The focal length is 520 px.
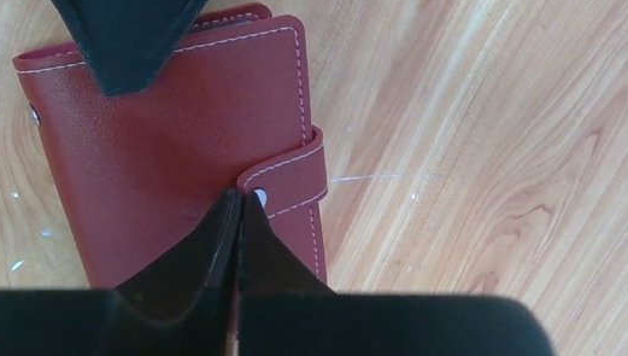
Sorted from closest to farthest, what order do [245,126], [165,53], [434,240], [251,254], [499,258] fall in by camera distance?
[251,254], [165,53], [245,126], [434,240], [499,258]

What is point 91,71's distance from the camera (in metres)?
0.121

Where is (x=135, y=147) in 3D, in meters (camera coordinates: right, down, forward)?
(-0.050, -0.008, 0.140)

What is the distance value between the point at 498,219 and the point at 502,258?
2.3 centimetres

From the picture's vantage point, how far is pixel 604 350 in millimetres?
326

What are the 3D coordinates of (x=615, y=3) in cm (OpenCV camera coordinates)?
(12.0, -7.0, 21.4)

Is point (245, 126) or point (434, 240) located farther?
point (434, 240)

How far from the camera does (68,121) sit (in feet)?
0.434

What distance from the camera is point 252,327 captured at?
3.3 centimetres

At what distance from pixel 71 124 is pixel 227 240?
0.203ft

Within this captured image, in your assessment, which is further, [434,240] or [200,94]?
[434,240]

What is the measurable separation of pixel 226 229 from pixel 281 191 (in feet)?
0.169

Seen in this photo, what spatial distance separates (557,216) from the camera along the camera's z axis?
0.843 ft

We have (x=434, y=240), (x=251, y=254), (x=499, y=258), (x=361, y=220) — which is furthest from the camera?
(x=499, y=258)

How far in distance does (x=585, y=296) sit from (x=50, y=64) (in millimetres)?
285

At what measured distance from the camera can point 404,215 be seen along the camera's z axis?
0.712ft

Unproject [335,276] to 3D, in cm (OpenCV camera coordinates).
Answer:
(0.8, 4.0, 21.6)

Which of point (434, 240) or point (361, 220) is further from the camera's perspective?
point (434, 240)

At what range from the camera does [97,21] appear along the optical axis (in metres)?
0.111

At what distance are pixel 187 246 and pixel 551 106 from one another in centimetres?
18.1

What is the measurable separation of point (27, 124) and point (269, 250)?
0.297ft

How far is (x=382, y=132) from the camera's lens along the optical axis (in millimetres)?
195

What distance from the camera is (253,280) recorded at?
83 millimetres
